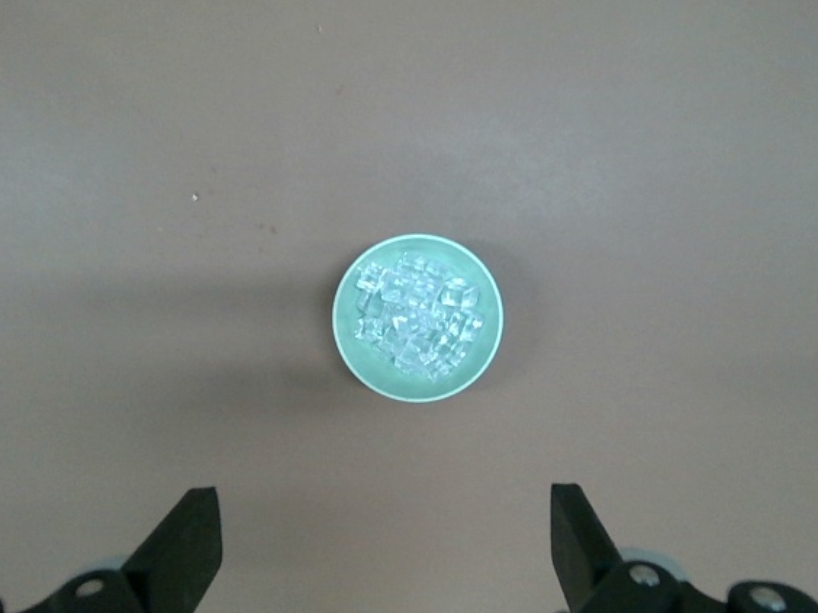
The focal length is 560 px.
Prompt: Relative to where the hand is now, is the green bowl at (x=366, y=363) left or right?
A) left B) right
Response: A)

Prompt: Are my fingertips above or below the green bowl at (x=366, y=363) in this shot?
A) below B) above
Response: A)

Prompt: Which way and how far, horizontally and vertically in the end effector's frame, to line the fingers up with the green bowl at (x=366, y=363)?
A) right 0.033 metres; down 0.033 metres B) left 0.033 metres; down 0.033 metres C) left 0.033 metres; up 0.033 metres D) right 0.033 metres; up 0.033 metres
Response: B)

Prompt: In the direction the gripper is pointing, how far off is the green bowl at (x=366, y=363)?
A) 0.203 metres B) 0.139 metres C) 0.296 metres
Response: C)

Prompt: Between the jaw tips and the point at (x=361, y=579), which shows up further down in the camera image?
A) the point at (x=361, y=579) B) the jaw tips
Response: A)

